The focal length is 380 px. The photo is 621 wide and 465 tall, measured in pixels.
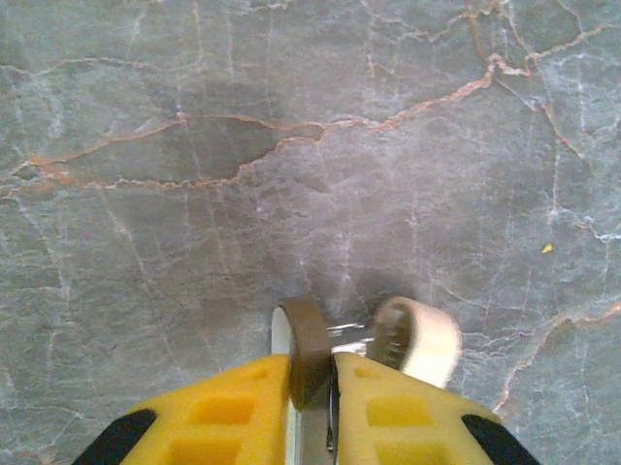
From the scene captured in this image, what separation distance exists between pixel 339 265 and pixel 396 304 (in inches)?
0.84

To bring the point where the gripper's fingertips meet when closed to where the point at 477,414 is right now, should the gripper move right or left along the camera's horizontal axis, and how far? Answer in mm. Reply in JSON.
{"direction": "right", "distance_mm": 27}

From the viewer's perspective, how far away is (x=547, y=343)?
140 mm

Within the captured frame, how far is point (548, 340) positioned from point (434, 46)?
0.11m

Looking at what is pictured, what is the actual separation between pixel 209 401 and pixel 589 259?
13.7cm

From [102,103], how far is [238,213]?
43 mm

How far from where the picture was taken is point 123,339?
108 millimetres

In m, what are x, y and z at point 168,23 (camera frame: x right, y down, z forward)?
(-0.033, -0.051, 0.091)

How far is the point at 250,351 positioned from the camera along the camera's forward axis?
4.60 inches

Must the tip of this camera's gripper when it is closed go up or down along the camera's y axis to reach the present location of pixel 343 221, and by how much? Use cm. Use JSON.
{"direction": "up", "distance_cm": 3.8}

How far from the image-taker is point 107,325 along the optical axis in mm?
106

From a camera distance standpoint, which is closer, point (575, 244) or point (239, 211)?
point (239, 211)

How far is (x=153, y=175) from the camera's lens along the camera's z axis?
0.10 meters

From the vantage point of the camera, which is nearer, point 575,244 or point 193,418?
point 193,418

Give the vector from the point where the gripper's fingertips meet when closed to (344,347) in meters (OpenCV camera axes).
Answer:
(0.010, -0.001, 0.020)

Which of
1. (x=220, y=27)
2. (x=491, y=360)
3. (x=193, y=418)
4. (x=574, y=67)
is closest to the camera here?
(x=193, y=418)

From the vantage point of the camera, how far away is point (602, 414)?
0.16m

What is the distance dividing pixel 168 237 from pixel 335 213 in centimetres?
4.7

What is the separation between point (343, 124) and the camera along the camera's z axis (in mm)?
105

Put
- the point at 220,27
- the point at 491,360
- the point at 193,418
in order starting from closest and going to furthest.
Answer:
the point at 193,418 → the point at 220,27 → the point at 491,360

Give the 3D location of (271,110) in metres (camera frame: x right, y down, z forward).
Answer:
(-0.009, -0.032, 0.101)

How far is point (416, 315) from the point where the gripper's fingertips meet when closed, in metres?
0.03

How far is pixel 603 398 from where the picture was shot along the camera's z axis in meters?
0.15

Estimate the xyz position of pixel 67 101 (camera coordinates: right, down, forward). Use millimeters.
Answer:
(-57, -32, 91)

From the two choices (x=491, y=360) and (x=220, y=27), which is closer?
(x=220, y=27)

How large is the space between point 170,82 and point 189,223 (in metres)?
0.04

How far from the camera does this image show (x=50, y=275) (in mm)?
100
